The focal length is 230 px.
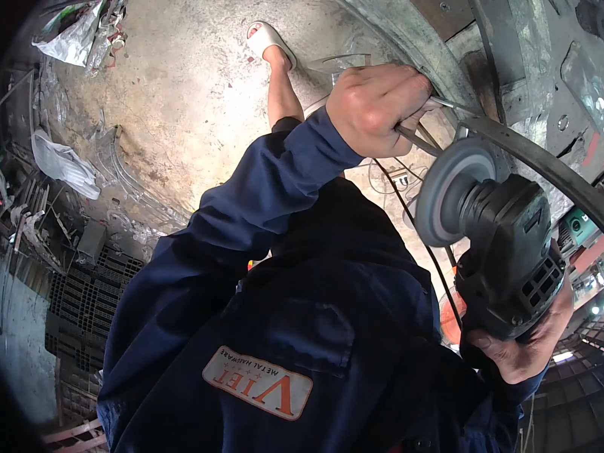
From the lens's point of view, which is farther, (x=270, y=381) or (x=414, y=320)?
(x=414, y=320)

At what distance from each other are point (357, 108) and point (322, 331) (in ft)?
0.576

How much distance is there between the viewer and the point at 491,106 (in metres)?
0.127

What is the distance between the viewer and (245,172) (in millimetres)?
246

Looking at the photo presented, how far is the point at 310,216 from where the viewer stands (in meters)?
0.389

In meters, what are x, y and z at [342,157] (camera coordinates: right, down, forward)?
(0.039, -0.069, 0.221)

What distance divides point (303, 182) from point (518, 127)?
0.757 ft

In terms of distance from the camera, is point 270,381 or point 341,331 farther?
point 341,331

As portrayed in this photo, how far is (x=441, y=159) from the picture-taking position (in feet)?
0.367

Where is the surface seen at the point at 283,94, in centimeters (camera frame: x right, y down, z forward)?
(-7.1, -43.4, 67.9)

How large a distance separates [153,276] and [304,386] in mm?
174

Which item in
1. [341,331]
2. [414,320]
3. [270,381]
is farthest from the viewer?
[414,320]

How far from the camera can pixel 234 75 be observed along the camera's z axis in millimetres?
881

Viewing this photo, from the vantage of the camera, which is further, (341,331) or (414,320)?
(414,320)

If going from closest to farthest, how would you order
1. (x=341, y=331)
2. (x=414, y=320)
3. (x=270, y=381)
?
1. (x=270, y=381)
2. (x=341, y=331)
3. (x=414, y=320)

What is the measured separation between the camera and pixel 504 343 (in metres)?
0.097

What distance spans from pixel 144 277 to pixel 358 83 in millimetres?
263

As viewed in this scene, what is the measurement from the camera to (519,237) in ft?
0.240

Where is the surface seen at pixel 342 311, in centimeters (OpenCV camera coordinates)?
(3.3, 7.1, 18.4)

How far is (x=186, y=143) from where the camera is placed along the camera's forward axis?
1.149m

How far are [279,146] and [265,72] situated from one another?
90.5cm

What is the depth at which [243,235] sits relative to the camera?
0.820ft

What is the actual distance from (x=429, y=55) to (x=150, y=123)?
1372 millimetres
